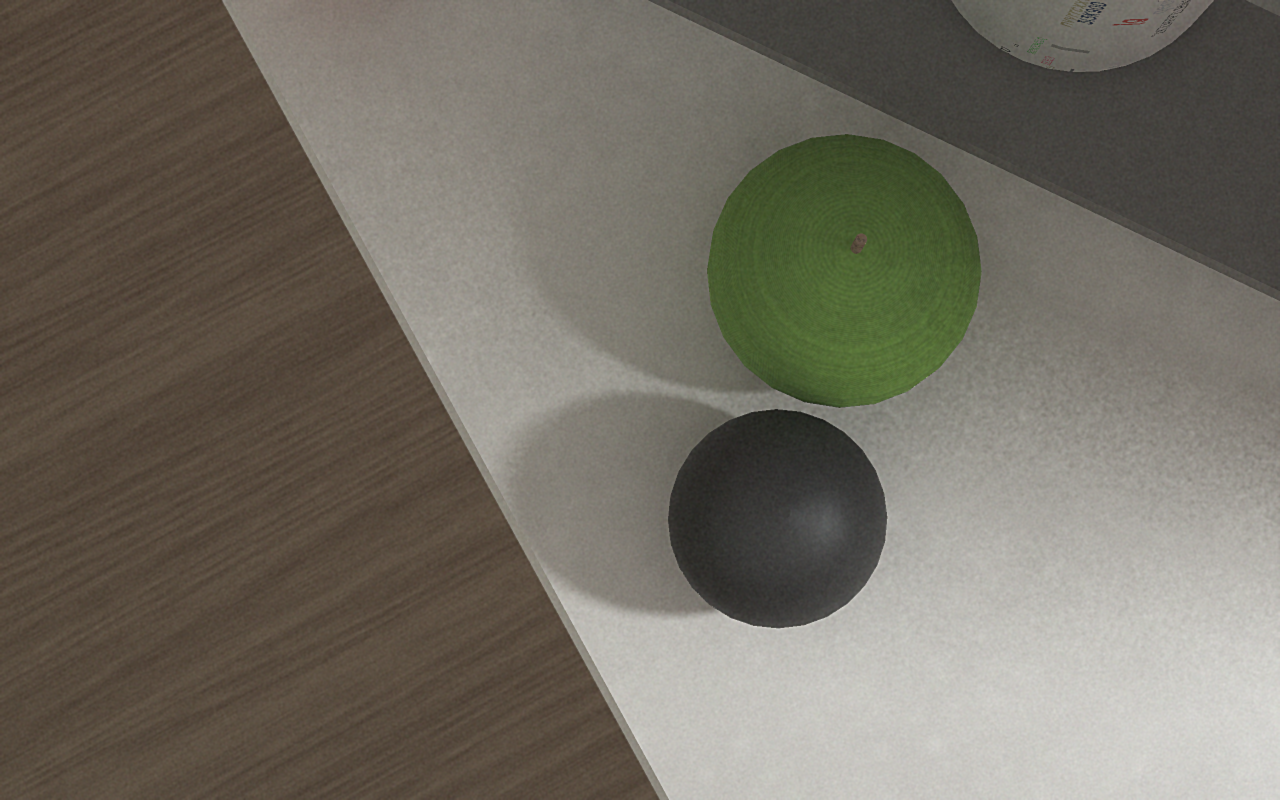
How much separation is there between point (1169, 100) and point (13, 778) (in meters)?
0.940

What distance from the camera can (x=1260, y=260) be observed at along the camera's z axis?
503mm

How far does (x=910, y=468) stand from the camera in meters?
0.505

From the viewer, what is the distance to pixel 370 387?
127.1 cm

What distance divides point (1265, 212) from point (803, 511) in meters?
0.143

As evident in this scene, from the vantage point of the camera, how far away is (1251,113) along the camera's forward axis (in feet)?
1.663

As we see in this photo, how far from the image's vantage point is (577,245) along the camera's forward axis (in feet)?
1.676

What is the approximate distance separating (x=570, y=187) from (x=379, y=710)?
2.580 ft

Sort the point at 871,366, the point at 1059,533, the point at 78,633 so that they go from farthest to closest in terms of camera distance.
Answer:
the point at 78,633 > the point at 1059,533 > the point at 871,366

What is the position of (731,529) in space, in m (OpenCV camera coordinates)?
(0.020, 0.028, 0.456)

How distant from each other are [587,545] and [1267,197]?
184mm

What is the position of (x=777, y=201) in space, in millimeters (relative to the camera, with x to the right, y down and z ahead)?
(30, -44, 459)

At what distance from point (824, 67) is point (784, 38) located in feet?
0.040

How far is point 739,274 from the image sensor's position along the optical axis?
18.20 inches

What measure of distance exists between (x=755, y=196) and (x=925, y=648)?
11.8 centimetres

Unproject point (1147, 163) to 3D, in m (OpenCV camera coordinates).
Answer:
(0.123, -0.057, 0.505)

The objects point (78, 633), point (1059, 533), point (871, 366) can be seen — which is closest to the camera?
point (871, 366)

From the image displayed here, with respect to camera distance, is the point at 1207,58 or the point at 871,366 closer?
the point at 871,366

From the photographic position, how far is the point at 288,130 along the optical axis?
1.288m

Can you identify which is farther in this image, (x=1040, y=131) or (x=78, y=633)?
(x=78, y=633)

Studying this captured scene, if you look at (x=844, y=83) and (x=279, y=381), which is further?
(x=279, y=381)

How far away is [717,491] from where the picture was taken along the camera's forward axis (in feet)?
1.507

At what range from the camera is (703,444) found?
472 mm
